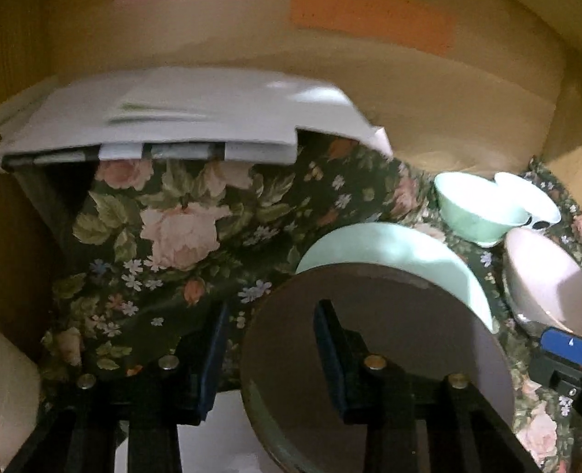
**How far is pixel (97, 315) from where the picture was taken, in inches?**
Roughly 7 in from the viewpoint.

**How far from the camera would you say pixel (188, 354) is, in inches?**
3 in from the camera.

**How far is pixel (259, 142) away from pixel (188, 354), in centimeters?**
approx 10 cm

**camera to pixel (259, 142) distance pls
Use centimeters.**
Roughly 13 cm from the viewpoint.

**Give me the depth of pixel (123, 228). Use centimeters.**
That's 16 cm.

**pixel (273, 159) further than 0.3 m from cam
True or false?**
false

